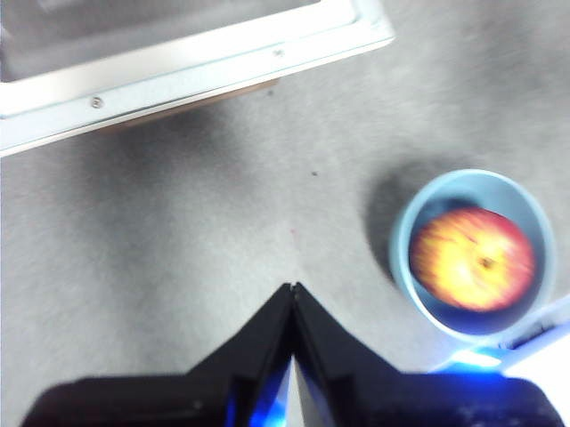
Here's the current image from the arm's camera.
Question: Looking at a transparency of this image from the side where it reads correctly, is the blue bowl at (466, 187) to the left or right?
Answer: right

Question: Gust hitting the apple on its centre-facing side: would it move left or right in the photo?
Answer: right

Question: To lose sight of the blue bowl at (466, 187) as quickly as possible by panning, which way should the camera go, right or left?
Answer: left

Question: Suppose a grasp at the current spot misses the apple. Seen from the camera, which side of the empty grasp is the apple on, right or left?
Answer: right

